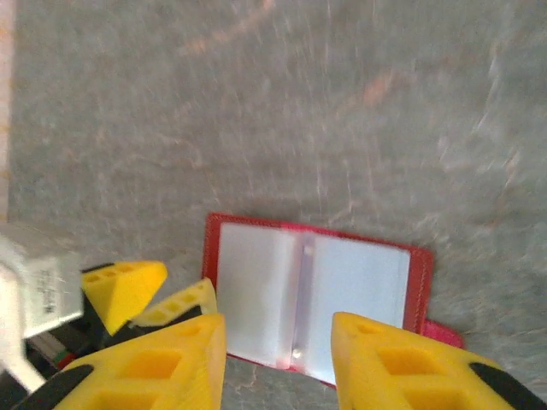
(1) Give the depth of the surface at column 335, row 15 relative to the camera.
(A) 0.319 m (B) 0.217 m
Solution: B
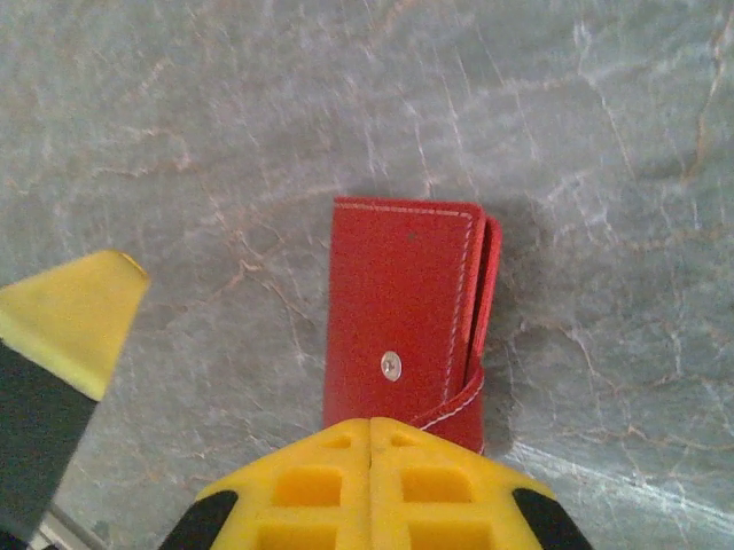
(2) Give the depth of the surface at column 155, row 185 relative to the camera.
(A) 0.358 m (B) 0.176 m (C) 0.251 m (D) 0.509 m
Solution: C
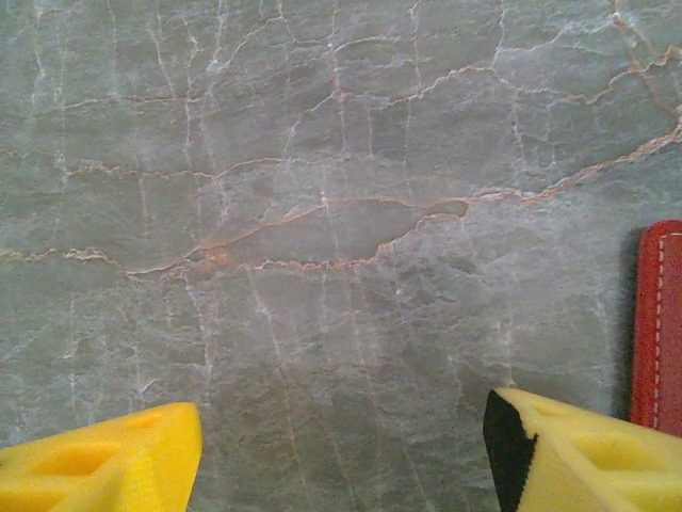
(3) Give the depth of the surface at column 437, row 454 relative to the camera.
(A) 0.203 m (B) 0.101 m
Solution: B
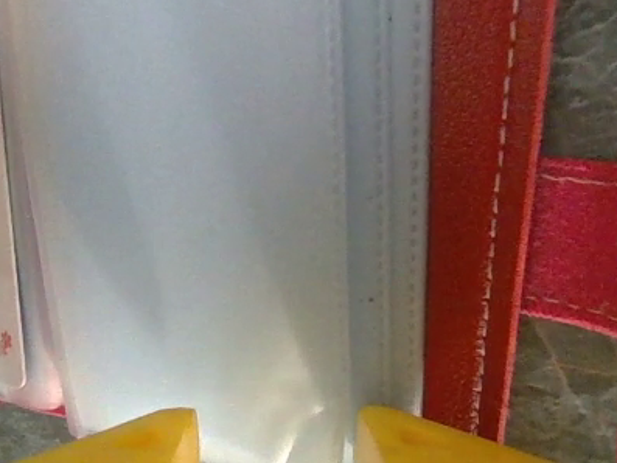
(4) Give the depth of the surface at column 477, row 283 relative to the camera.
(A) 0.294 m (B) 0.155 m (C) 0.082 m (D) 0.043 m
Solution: C
